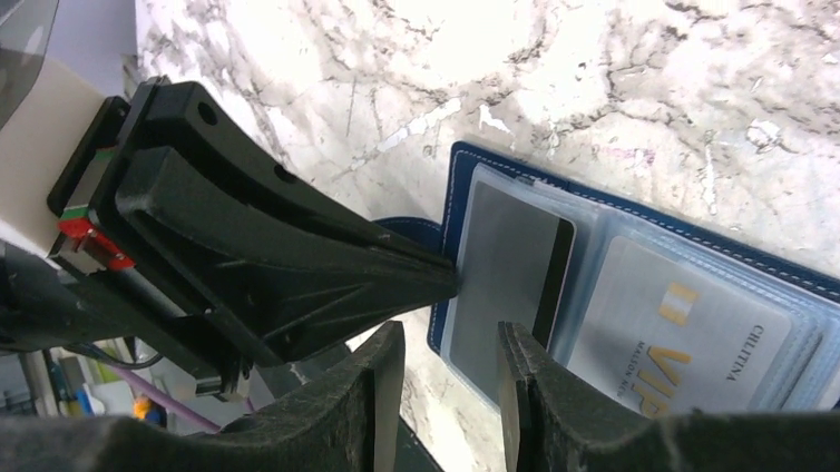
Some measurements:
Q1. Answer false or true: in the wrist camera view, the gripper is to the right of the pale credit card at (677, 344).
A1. False.

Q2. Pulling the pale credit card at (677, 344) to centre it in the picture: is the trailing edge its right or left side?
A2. Right.

